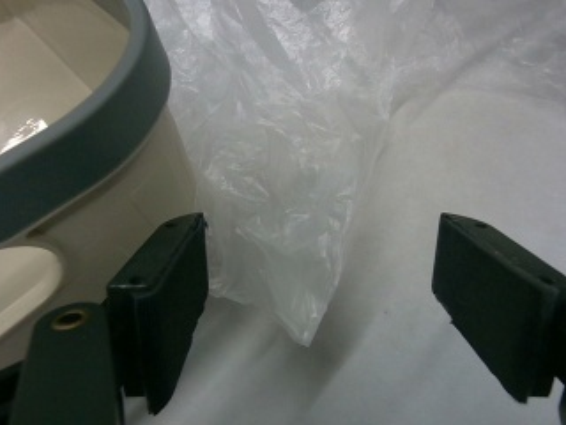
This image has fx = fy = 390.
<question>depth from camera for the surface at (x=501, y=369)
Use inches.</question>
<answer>3.0 inches.</answer>
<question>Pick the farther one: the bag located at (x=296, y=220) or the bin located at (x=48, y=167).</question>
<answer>The bag.</answer>
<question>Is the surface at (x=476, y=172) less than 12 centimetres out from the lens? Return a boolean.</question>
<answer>False</answer>
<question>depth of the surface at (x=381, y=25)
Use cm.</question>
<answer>21.6 centimetres.</answer>
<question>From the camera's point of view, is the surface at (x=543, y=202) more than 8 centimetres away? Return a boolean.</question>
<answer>True</answer>
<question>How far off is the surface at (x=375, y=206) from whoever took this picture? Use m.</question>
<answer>0.161 metres.</answer>
